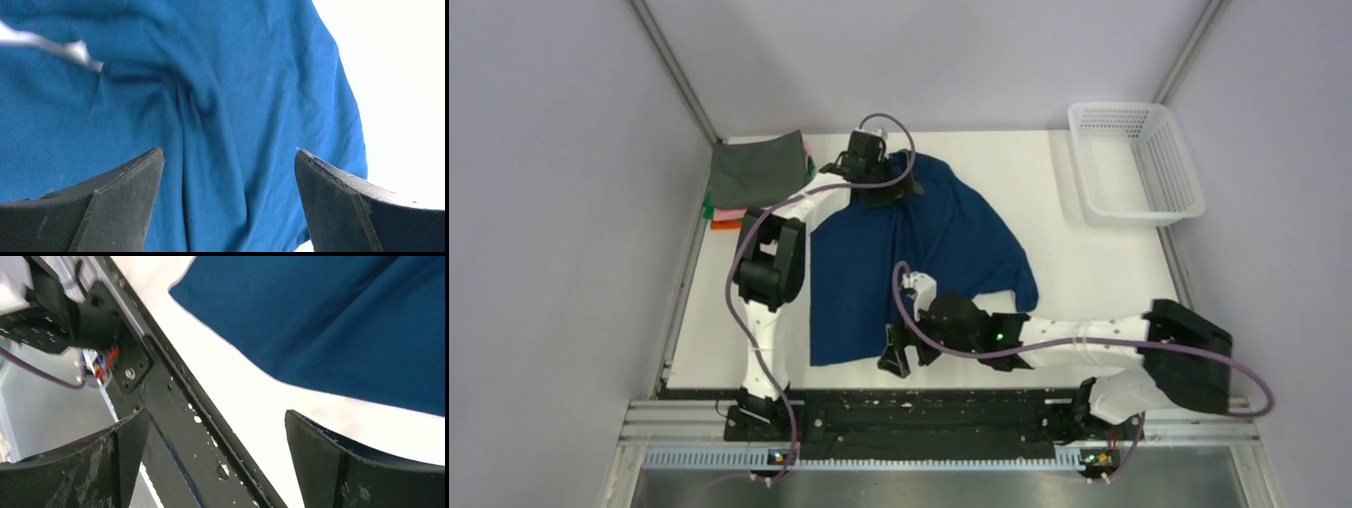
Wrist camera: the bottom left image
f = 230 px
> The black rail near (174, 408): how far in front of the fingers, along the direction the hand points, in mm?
Around 77mm forward.
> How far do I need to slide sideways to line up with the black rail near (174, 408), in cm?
That's 5.6cm left.
